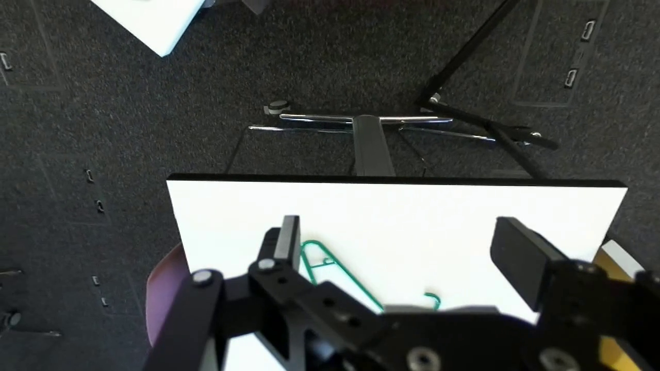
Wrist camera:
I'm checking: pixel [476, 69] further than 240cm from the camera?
no
